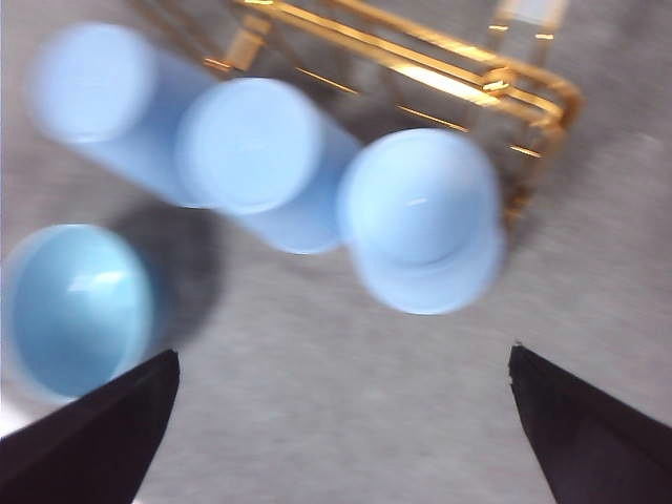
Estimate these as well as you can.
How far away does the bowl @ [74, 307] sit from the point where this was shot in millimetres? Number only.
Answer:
377
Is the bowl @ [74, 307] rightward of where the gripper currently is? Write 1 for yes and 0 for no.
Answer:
0
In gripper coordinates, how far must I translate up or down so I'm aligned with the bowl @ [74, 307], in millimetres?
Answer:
down: 106
